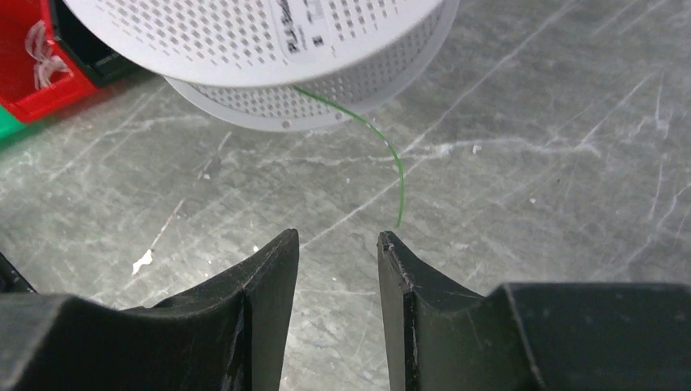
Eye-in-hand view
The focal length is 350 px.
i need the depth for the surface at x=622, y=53 About 35.9 cm
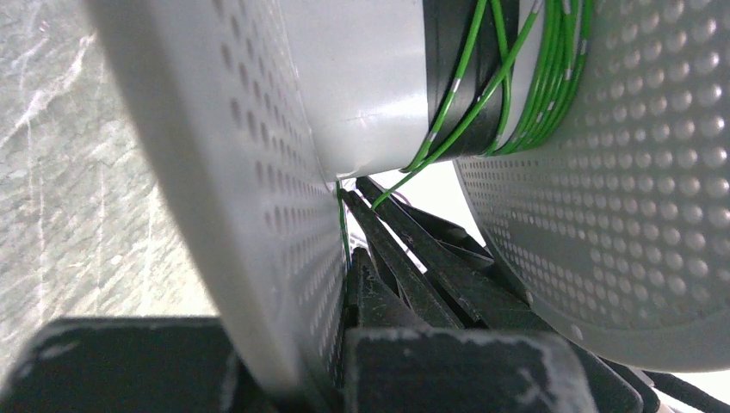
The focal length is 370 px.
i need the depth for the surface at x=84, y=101 About 19.1 cm
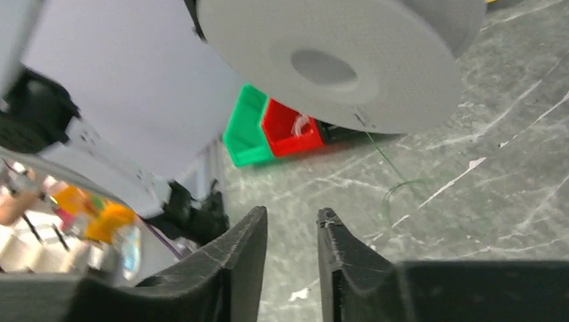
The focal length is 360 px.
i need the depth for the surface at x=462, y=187 About 41.2 cm
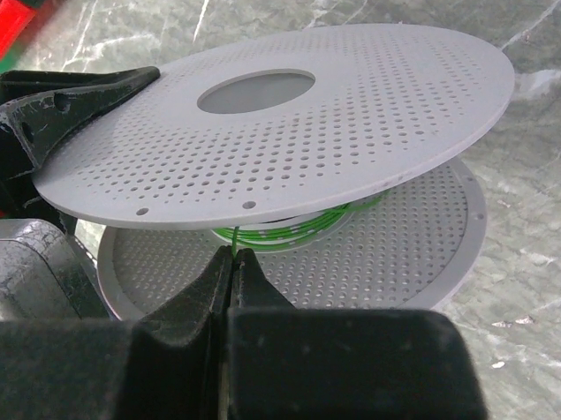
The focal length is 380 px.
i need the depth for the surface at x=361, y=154 About 10.7 cm
